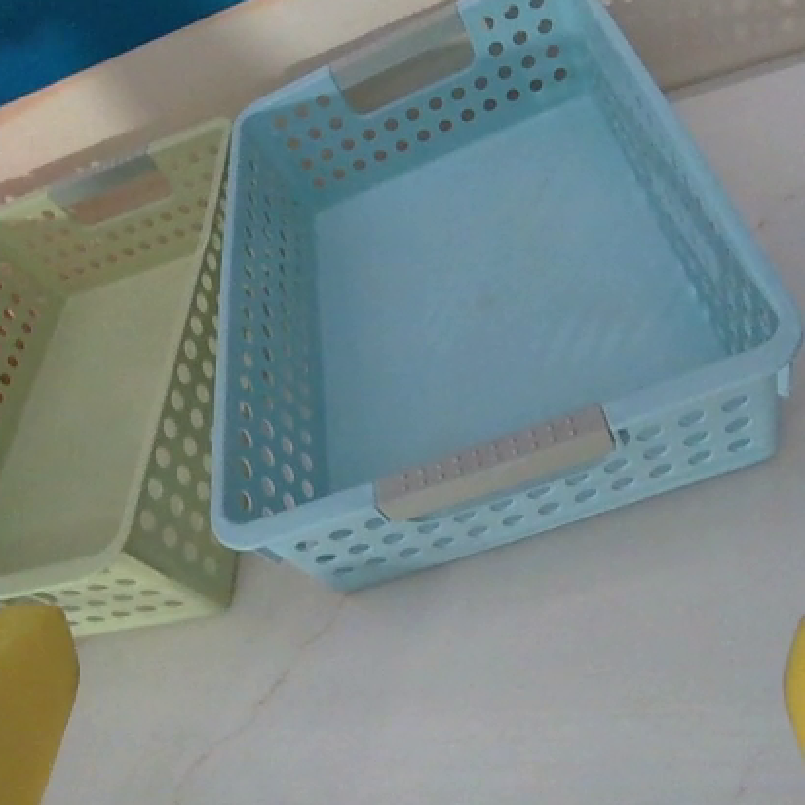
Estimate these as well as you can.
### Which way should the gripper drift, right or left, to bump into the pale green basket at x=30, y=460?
Left.

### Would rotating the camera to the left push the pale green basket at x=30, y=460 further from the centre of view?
No.

